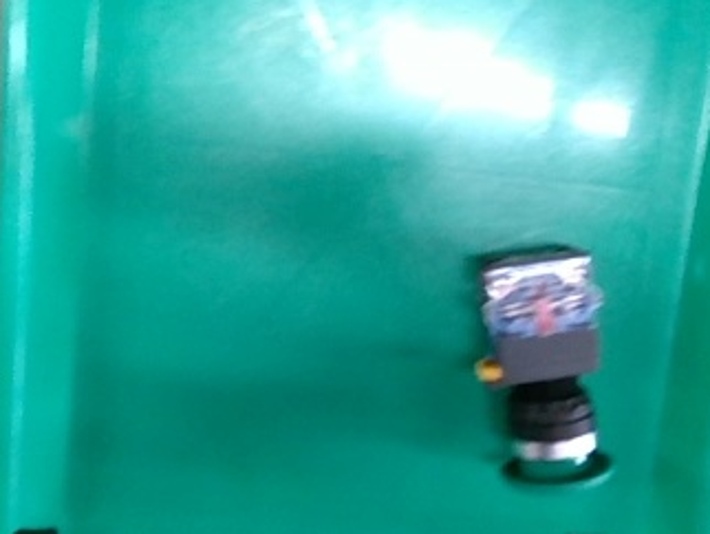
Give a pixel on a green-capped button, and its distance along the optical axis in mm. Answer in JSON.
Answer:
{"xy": [543, 354], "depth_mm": 274}

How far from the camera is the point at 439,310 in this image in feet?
0.987

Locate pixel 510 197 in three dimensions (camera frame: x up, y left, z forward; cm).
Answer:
(2.4, -5.4, 29.4)

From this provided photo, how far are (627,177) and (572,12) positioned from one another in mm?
59

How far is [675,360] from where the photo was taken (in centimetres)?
30.0

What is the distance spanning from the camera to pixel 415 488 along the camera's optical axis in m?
0.312

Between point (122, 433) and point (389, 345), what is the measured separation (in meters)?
0.101

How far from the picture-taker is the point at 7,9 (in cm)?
26.2

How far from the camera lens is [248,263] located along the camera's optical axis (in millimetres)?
299

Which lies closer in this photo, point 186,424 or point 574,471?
point 574,471

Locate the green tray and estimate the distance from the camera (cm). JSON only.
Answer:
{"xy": [104, 153], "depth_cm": 29.3}

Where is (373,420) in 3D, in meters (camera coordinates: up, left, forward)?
(-0.055, -0.007, 0.308)

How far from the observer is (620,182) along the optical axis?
29.2cm

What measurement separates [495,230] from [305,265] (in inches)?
2.64

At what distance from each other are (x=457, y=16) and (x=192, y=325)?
0.460 feet

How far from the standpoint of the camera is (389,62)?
28.6cm

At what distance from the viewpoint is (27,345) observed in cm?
28.6
